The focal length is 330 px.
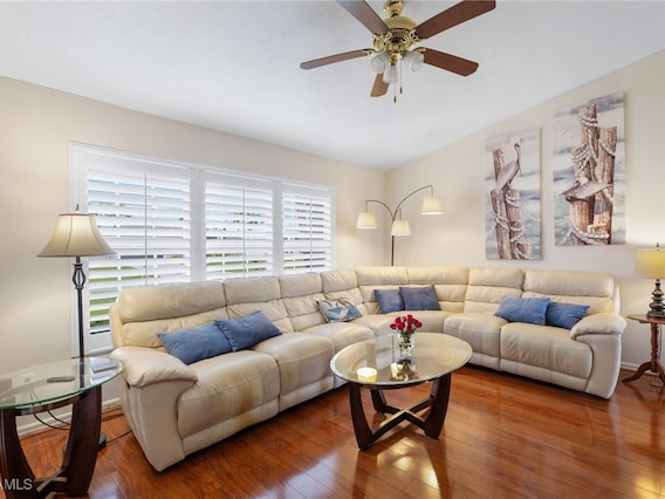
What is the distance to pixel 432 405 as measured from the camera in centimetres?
233

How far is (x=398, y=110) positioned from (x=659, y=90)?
2464mm

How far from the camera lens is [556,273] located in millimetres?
3730

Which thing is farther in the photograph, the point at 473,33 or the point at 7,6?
the point at 473,33

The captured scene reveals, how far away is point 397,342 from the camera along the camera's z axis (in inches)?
111

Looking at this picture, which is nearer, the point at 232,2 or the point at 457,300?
the point at 232,2

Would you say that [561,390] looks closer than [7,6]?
No

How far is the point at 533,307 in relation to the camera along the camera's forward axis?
3.49 meters

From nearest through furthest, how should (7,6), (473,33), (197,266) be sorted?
1. (7,6)
2. (473,33)
3. (197,266)

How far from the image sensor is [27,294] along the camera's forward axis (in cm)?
236

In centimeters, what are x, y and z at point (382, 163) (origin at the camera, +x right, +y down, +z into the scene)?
(77, -135, 520)

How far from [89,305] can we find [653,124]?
17.8ft

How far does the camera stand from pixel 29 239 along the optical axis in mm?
2365

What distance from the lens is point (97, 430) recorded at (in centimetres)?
182

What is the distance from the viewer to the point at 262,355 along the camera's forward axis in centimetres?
251

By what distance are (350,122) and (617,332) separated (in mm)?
3158

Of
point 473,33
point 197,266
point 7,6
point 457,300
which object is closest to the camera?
point 7,6

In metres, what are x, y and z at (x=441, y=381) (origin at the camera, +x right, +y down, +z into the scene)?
(0.76, 0.92, 2.34)

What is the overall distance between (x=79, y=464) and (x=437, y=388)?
2.19 meters

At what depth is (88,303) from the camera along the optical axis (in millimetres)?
2619

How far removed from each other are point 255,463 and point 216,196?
2.45 m

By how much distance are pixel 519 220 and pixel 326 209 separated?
2481 millimetres

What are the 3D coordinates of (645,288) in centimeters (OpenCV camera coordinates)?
(313, 39, 337)
